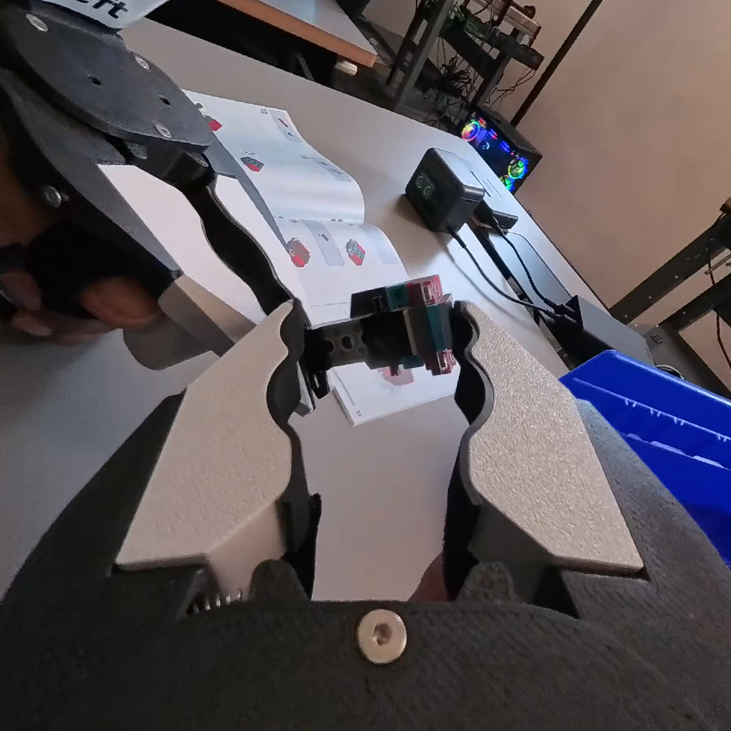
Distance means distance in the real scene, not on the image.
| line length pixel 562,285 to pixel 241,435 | 54.4 cm |
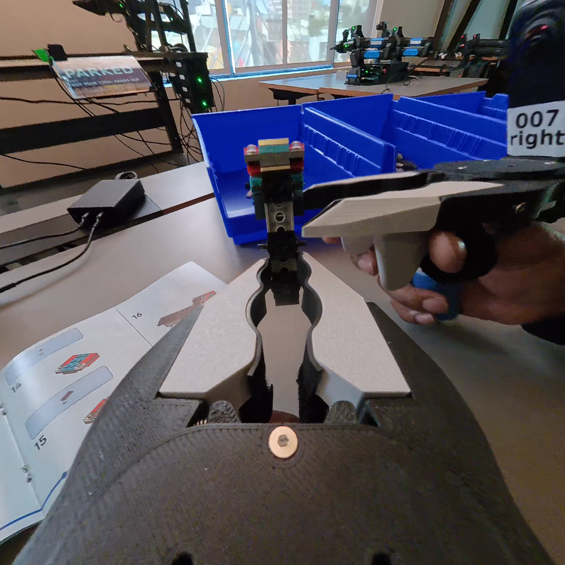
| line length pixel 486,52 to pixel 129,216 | 447.5 cm |
